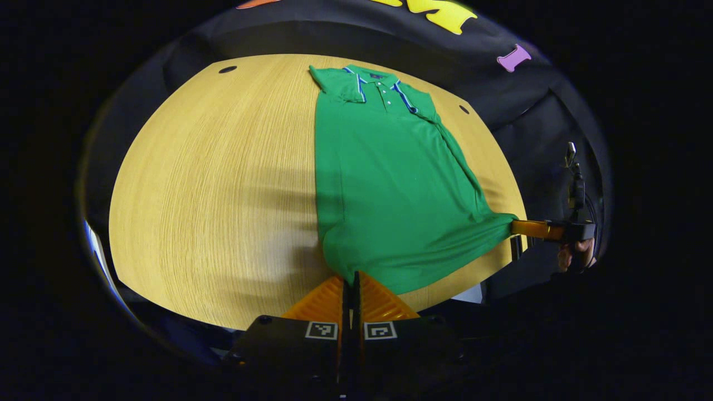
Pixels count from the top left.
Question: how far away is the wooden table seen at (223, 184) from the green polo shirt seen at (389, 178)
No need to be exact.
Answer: approx. 22cm

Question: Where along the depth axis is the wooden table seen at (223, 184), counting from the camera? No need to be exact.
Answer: approx. 17cm

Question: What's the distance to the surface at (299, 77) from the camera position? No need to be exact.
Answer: approx. 29cm

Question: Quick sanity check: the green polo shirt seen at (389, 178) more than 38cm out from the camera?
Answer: no

